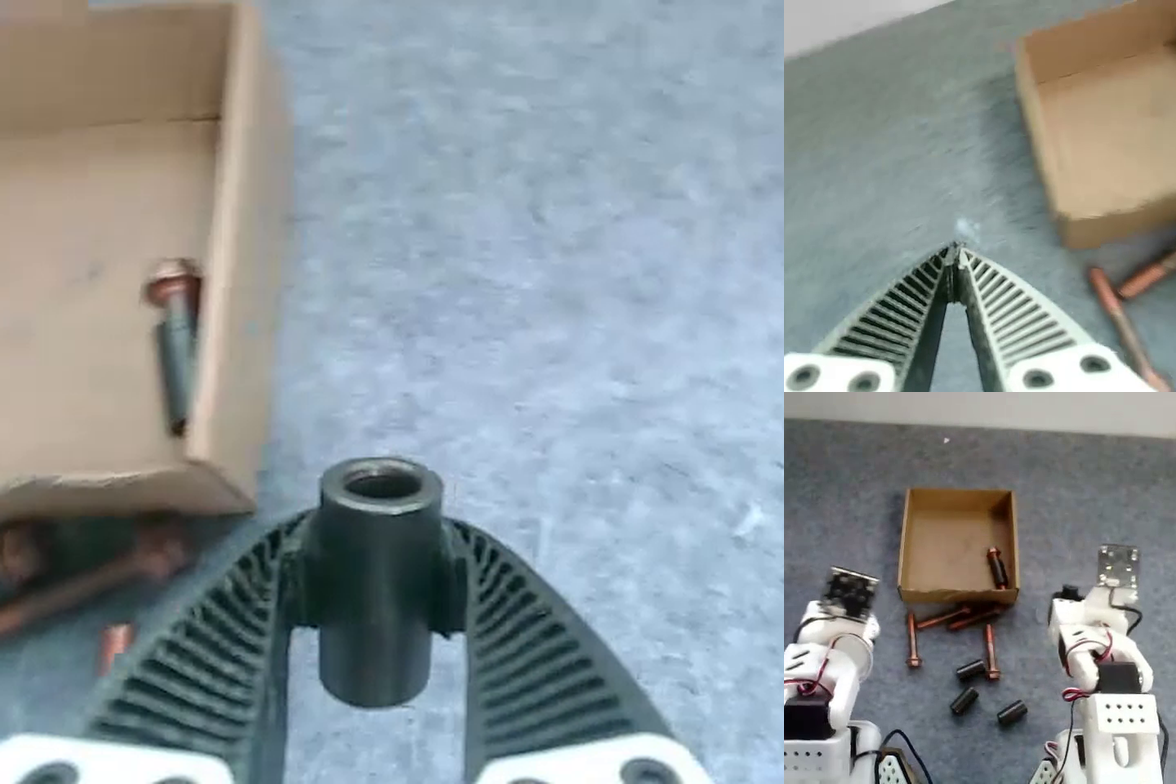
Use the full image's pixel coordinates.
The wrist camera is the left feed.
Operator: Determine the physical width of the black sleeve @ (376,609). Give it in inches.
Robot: approx. 1 inch
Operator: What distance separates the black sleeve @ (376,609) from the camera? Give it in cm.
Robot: approx. 11 centimetres
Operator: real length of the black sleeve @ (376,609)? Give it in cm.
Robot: approx. 4 centimetres
